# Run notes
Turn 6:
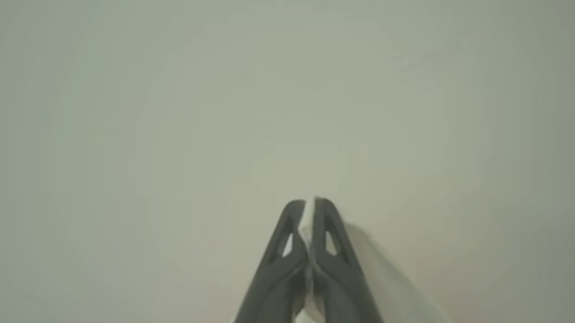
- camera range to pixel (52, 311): 0.286 m
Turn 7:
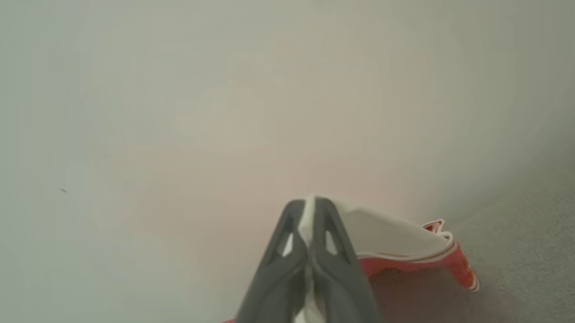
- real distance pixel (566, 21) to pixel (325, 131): 0.261 m
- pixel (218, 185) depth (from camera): 0.446 m
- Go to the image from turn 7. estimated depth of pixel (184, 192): 0.456 m
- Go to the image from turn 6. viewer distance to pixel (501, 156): 0.254 m
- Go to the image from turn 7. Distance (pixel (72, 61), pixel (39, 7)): 0.057 m
